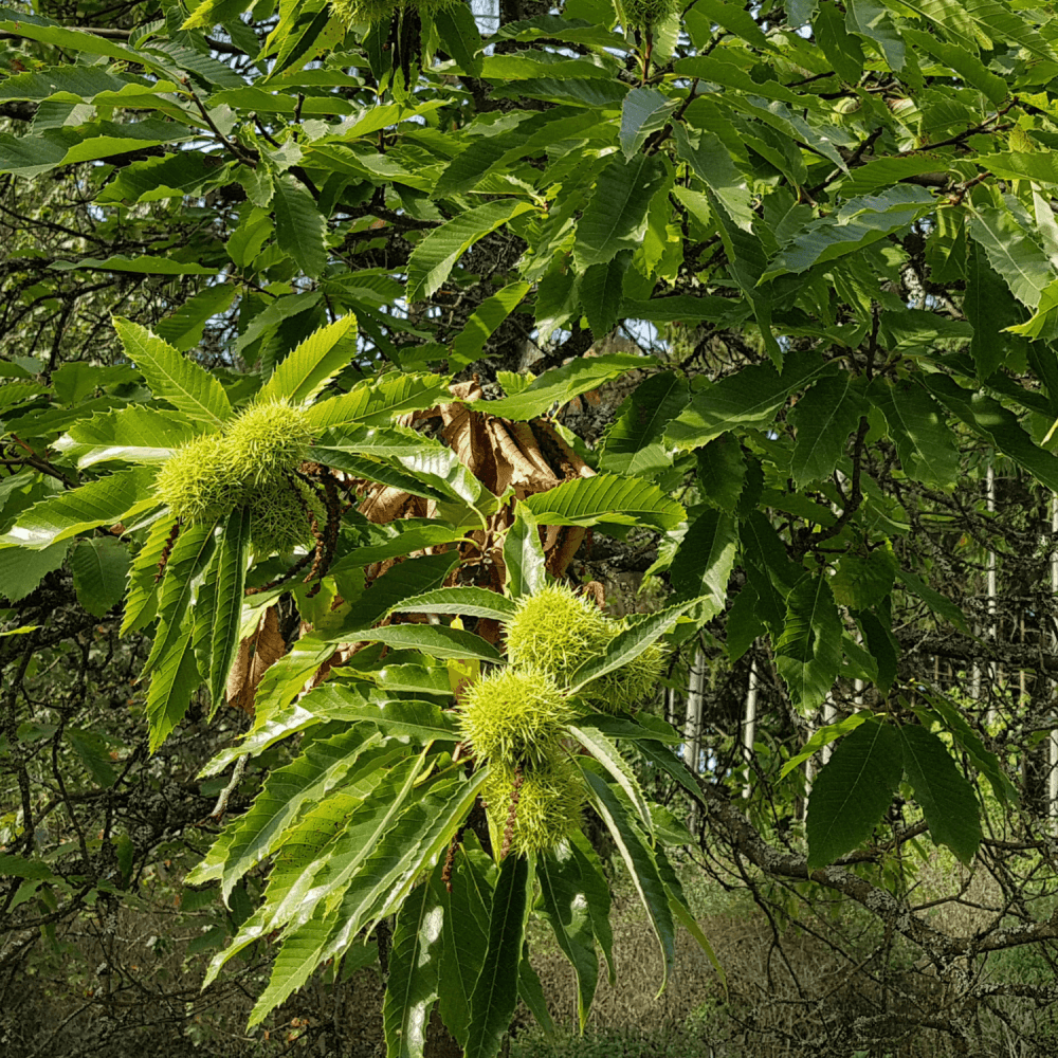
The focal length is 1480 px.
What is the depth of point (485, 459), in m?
1.034
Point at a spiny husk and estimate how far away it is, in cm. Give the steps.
Pixel: (514, 717)
Edges: (461, 718), (571, 716)
Size in pixels = sqrt((571 - 461)**2 + (718 - 716)**2) = 110 px
Physical size ~ 5.9 cm
Distance = focal length * physical size / size in pixels = 1480 * 5.9 / 110 = 79.4 cm
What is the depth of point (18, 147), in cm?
101.1
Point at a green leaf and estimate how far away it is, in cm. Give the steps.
Pixel: (636, 867)
Edges: (589, 767), (674, 966)
Size in pixels = sqrt((674 - 589)**2 + (966 - 767)**2) = 216 px
Physical size ~ 11.3 cm
Distance = focal length * physical size / size in pixels = 1480 * 11.3 / 216 = 77.4 cm
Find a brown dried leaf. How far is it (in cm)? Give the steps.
Pixel: (255, 661)
Edges: (234, 708), (275, 608)
Size in pixels = sqrt((275 - 234)**2 + (708 - 608)**2) = 108 px
Physical size ~ 7.5 cm
Distance = focal length * physical size / size in pixels = 1480 * 7.5 / 108 = 102.8 cm
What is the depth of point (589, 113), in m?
0.945
